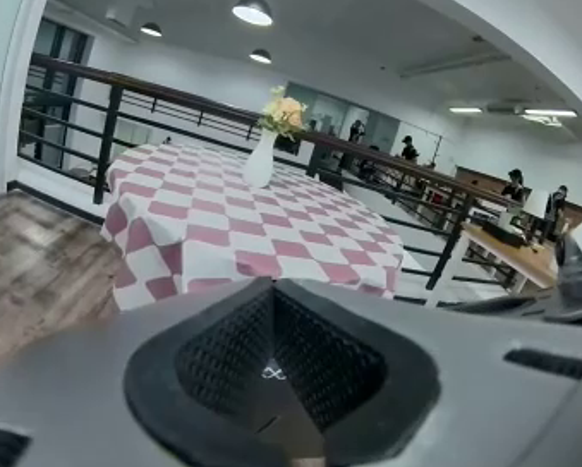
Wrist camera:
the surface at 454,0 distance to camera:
1.09 m
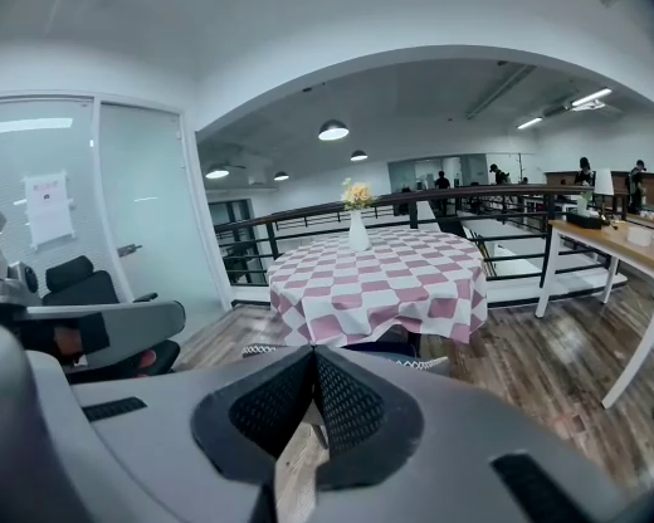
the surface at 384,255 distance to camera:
0.80 m
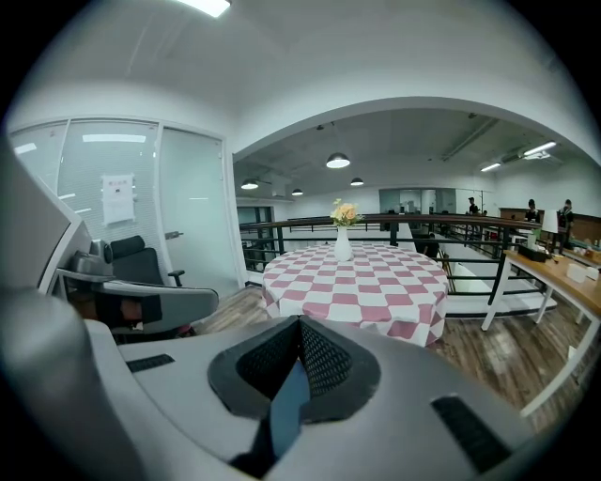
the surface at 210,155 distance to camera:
1.58 m
